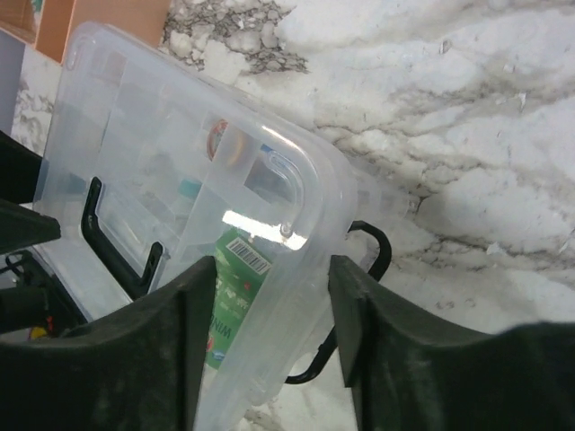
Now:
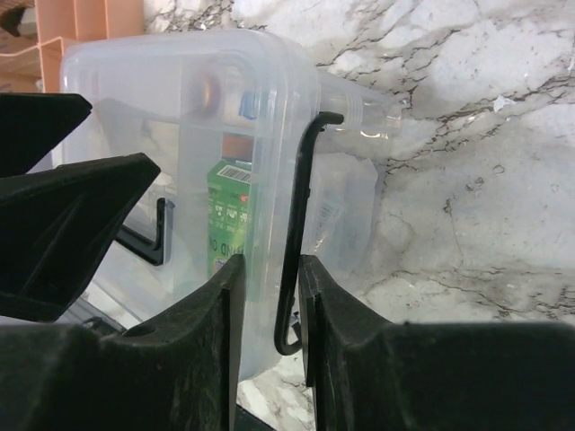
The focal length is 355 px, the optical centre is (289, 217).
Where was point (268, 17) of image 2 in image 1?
[311, 53]
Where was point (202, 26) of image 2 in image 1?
[240, 23]
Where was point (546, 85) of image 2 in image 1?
[537, 254]
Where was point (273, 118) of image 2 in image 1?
[305, 247]
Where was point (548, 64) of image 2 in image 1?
[546, 237]
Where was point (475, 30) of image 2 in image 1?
[499, 175]
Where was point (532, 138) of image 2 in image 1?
[507, 291]
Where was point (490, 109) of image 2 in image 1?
[484, 249]
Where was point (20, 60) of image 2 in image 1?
out of view
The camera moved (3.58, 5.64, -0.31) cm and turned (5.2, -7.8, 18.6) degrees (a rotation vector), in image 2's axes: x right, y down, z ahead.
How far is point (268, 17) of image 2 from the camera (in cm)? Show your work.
In image 1: (311, 53)
Lens distortion: small
Corrected for the turn = (311, 53) rotated by (-5.2, 7.8, -18.6) degrees = (310, 83)
Parallax in y = 83 - 17 = 66 px
Pixels from centre = 83 - 217 = -134 px
Depth = (focal length · move down - pixels from centre · move ahead) / parallax = (355 · 5.64 - (-134) · (-0.31)) / 66 = (2002.2 - 41.54) / 66 = 1960.66 / 66 = 29.7 cm
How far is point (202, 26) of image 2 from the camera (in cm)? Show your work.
In image 1: (240, 23)
Lens distortion: small
Corrected for the turn = (240, 23) rotated by (-5.2, 7.8, -18.6) degrees = (238, 82)
Parallax in y = 82 - 26 = 56 px
Pixels from centre = 82 - 217 = -135 px
Depth = (focal length · move down - pixels from centre · move ahead) / parallax = (355 · 5.64 - (-135) · (-0.31)) / 56 = (2002.2 - 41.85) / 56 = 1960.35 / 56 = 35.0 cm
